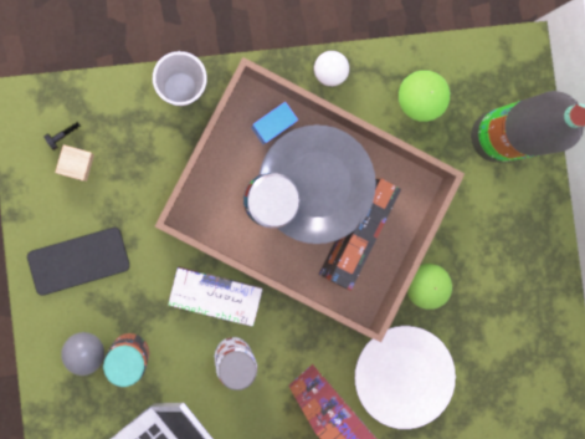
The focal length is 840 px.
what is distance of the box at 215,296 to the camera
Answer:
1.4 m
what is distance of the block at 75,163 to the camera
Answer:
1.3 m
what is distance of the jar at 235,363 to the camera
Answer:
1.3 m
